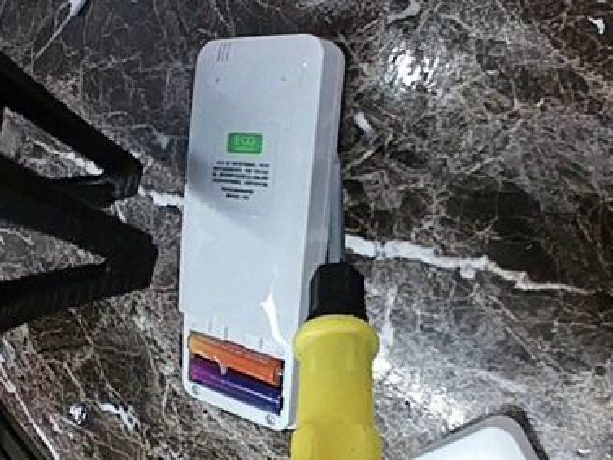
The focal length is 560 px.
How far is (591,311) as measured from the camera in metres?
0.145

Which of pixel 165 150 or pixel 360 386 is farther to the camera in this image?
pixel 165 150

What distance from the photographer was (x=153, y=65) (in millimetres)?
232

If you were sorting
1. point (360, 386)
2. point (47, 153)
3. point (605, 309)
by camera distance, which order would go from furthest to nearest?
point (47, 153)
point (605, 309)
point (360, 386)

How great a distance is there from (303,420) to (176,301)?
0.458ft

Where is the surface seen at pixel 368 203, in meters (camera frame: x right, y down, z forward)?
(0.020, -0.009, 0.181)

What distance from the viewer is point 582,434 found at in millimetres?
146

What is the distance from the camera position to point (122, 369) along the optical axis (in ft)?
0.832

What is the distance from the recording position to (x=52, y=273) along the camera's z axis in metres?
0.154

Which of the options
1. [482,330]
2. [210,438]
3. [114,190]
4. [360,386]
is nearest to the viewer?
[360,386]

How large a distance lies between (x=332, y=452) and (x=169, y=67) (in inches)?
7.24

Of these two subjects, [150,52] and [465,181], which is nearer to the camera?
[465,181]

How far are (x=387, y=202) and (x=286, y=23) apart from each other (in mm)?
77

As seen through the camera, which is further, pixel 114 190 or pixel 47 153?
pixel 47 153

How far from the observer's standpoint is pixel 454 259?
16.6cm

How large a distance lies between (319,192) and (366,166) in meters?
0.019

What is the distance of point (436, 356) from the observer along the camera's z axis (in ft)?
0.561

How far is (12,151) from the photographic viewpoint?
30.3 centimetres

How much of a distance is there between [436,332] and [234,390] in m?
0.077

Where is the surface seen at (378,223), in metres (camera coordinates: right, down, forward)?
(0.023, -0.002, 0.180)

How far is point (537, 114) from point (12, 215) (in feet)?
0.483

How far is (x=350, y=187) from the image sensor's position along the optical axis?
0.184 m

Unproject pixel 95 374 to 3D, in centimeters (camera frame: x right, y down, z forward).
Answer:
(-10.9, 7.4, 26.7)
